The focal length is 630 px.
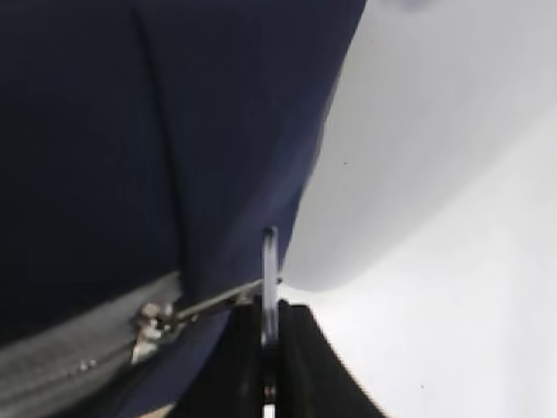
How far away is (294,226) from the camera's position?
0.230m

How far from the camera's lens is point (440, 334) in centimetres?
21.3

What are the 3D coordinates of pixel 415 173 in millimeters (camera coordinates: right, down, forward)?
(44, -11, 201)

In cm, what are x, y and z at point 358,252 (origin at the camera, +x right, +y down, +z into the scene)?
(2.8, 1.5, 22.0)

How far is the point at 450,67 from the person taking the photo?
185 mm

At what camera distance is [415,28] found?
0.615 feet

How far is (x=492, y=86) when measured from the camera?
18.1 centimetres

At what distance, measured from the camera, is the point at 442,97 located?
18.9 cm

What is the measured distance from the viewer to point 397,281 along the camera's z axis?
0.216 m

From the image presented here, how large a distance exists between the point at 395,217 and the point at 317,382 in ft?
0.419

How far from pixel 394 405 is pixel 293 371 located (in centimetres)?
15.4

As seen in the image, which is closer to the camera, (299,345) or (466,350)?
(299,345)

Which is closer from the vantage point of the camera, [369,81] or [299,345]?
[299,345]

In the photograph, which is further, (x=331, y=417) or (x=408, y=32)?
(x=408, y=32)

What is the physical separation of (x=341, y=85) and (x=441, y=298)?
0.256 feet

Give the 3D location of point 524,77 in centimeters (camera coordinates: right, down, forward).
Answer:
(6.8, -3.7, 17.6)

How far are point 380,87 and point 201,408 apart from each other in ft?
0.459

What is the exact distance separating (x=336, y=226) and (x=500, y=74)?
0.245ft

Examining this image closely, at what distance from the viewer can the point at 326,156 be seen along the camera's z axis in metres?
0.215

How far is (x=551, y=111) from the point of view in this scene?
0.574 feet

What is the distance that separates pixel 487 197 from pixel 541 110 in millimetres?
30
